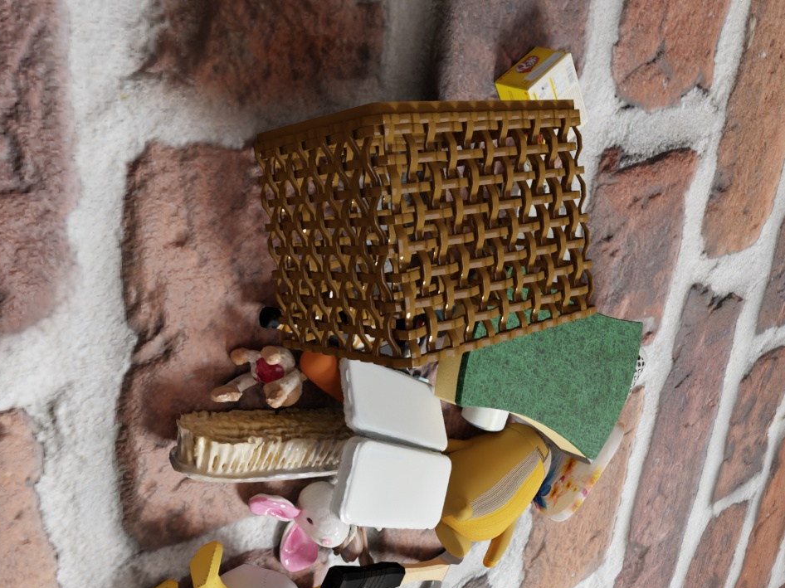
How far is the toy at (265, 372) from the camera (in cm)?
83.4
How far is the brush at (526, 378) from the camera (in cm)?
99.3
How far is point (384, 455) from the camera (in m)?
0.850
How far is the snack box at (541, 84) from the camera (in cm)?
96.2
